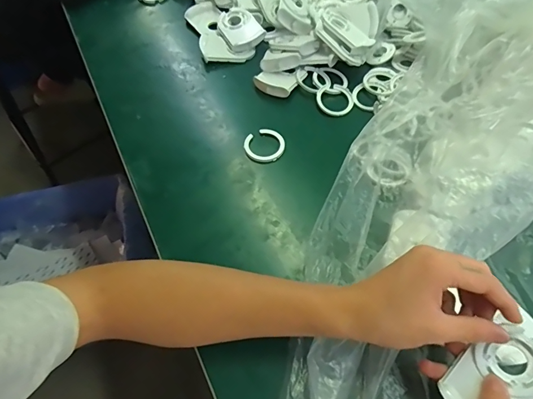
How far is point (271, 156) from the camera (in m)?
0.49
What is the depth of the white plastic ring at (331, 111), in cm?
53.7
